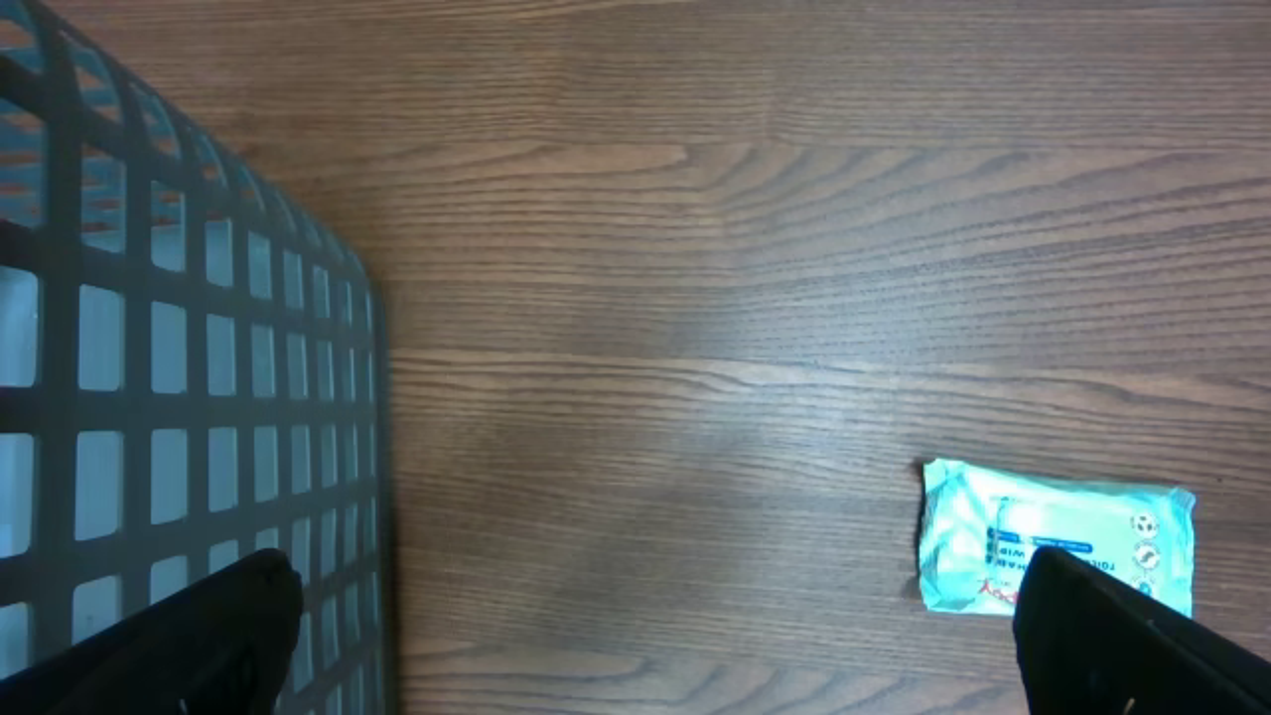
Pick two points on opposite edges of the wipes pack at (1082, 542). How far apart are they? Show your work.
Actual span ≈ 12.6 cm
Edges: (922, 534), (1192, 548)
Span in pixels = √((1192 − 922)² + (548 − 534)²) = 270 px
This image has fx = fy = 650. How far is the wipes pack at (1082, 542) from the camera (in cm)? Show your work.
Distance from the camera = focal length × actual span ÷ span in pixels = 650 × 12.6 ÷ 270 = 30.3 cm
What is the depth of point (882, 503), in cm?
34.2
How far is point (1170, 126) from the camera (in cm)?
34.5
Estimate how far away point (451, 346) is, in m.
0.372
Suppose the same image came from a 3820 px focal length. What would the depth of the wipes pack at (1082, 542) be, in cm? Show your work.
Distance from the camera = focal length × actual span ÷ span in pixels = 3820 × 12.6 ÷ 270 = 178.3 cm
